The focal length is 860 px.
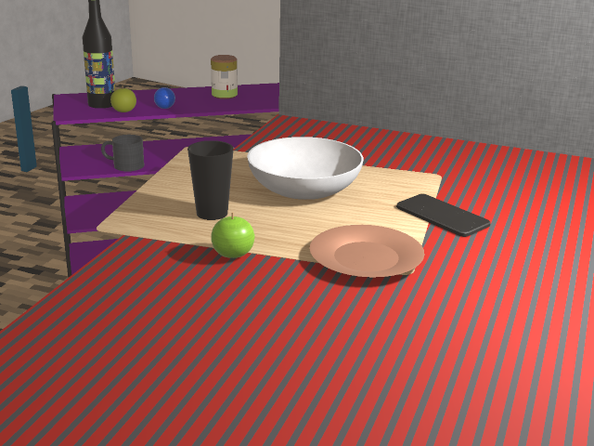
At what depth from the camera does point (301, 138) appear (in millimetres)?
1539

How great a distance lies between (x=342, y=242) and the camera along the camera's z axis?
1.283 metres

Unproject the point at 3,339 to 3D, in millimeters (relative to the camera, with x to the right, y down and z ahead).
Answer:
(-357, 142, 1042)

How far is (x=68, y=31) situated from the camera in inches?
191.80

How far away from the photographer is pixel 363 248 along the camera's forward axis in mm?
1272

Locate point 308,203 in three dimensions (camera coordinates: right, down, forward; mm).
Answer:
(19, -32, 1423)

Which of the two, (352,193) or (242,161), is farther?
(242,161)

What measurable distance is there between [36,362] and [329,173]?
2.222 ft

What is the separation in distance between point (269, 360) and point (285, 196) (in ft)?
1.516

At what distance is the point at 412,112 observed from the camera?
1.778m

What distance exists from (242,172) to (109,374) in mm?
631

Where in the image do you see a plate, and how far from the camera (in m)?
(367, 251), 1.264 m

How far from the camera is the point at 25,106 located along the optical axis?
3.881 metres

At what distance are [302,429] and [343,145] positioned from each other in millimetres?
711

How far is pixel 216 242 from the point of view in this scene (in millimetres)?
1219

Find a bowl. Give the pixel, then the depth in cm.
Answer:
(304, 164), 153.5 cm

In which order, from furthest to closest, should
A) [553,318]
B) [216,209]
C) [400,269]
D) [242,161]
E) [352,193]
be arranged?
1. [242,161]
2. [352,193]
3. [216,209]
4. [400,269]
5. [553,318]

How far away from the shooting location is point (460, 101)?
1.732 metres

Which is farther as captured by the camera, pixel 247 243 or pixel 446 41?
pixel 446 41
